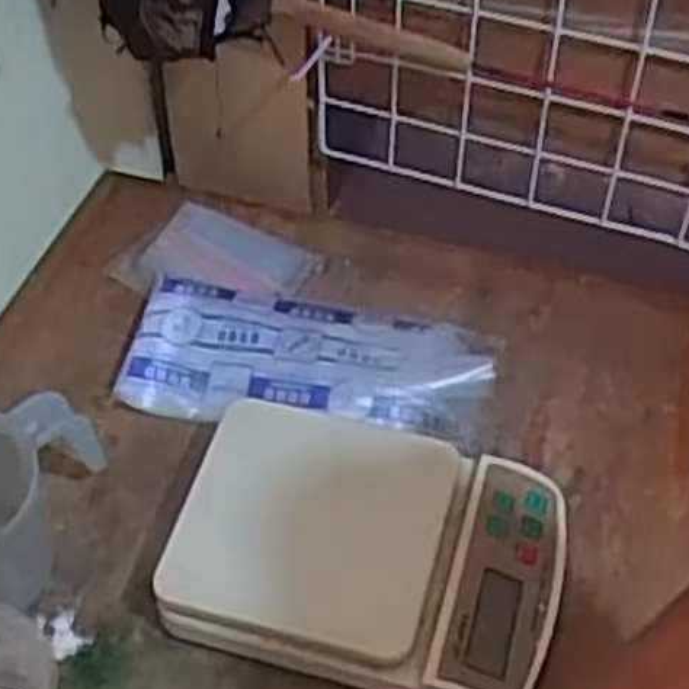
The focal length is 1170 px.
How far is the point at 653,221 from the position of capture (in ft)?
2.90

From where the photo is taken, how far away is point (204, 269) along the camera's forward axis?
2.806 feet

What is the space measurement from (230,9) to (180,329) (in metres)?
0.21

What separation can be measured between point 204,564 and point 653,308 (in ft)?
1.27

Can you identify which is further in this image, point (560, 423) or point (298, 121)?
point (298, 121)

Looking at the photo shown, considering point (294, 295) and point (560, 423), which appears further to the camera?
point (294, 295)

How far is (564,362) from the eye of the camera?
0.81 meters

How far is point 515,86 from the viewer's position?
84.0cm

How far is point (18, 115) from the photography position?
0.81 meters

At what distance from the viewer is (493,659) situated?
2.085ft

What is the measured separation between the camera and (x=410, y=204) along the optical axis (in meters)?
0.96

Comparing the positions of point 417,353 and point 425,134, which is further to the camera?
point 425,134

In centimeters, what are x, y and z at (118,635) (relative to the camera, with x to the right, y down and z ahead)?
(-13.1, 16.9, 67.2)

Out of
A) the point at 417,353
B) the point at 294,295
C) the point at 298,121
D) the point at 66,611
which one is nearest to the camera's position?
the point at 66,611

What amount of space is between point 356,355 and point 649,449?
20.0cm

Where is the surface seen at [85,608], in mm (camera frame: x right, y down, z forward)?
(-155, 157, 689)

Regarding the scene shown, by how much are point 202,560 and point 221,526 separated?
0.081ft

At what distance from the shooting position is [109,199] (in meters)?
0.91

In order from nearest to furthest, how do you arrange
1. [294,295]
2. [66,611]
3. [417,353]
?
1. [66,611]
2. [417,353]
3. [294,295]

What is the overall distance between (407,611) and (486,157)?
0.40 m

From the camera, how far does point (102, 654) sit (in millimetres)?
665

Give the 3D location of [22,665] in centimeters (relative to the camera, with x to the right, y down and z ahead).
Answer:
(-18.0, 17.9, 64.5)

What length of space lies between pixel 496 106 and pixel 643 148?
0.11 m
